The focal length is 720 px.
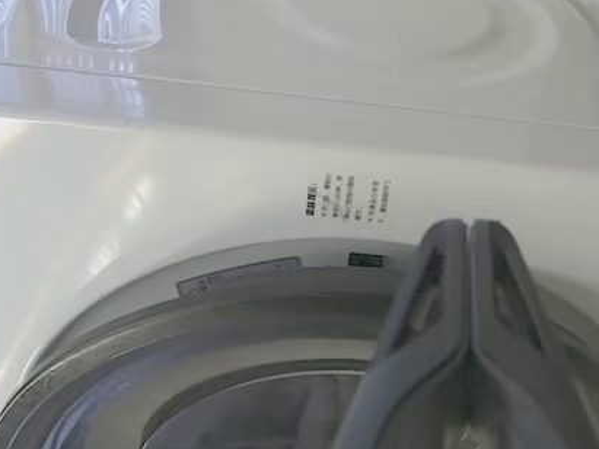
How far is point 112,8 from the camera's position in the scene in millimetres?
474

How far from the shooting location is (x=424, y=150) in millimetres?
363

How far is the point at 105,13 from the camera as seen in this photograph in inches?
18.39

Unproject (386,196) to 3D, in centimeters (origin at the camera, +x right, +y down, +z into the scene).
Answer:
(4.7, -1.5, 37.8)

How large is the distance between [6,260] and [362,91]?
21.6 centimetres

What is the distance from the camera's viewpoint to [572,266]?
15.41 inches

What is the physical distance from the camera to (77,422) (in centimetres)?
45.6

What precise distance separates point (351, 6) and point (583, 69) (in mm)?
171

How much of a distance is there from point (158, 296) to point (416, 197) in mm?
150

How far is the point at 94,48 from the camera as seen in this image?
0.429 metres

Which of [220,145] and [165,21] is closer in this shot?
[220,145]

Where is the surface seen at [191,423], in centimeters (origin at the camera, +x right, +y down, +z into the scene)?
(-6.3, 12.3, 49.1)

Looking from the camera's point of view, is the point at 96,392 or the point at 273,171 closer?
the point at 273,171

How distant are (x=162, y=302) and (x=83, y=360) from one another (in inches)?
2.08

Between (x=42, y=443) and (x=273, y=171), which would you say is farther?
(x=42, y=443)

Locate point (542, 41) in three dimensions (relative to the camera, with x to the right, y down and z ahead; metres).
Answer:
(0.172, -0.128, 0.473)

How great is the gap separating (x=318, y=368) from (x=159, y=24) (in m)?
0.232

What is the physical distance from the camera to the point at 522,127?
38.3 cm

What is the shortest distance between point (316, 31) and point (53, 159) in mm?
178

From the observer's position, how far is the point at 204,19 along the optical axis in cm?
46.9

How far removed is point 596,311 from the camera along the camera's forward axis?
0.410 meters
